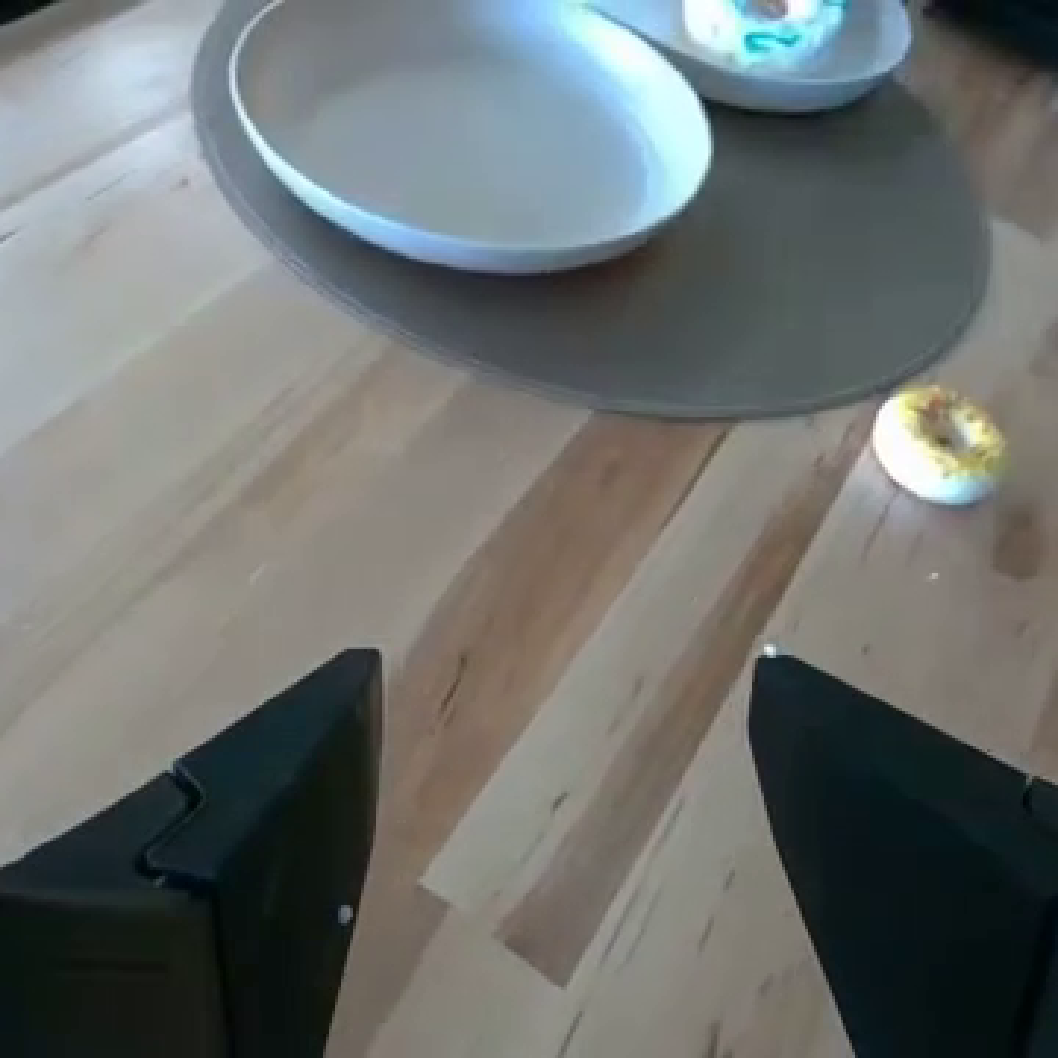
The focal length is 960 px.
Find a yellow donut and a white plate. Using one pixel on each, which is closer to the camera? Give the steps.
Yellow donut: at (936, 430), depth ≈ 34.9 cm
White plate: at (483, 130), depth ≈ 42.1 cm
Compare the depths: 34.9 < 42.1
Answer: yellow donut
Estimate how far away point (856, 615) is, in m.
0.316
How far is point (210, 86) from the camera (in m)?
0.418
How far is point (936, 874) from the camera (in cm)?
7.1
